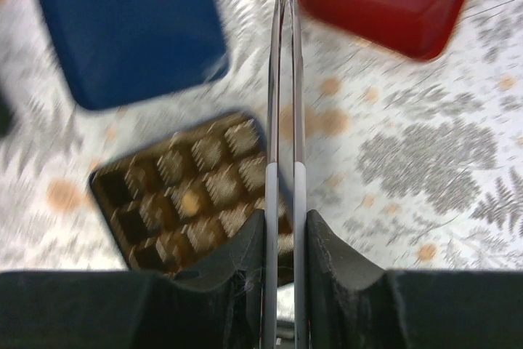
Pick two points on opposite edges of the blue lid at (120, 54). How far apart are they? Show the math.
True span: about 19.2 cm
Endpoints: (57, 54), (226, 54)
Span in pixels = 226 - 57 = 169 px
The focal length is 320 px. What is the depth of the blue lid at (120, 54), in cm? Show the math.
Depth = focal length * true span / span in pixels = 320 * 19.2 / 169 = 36.4 cm
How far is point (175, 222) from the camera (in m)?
0.343
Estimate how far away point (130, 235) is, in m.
0.330
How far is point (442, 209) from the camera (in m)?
0.358
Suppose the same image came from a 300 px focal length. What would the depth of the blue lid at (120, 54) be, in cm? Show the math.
Depth = focal length * true span / span in pixels = 300 * 19.2 / 169 = 34.1 cm
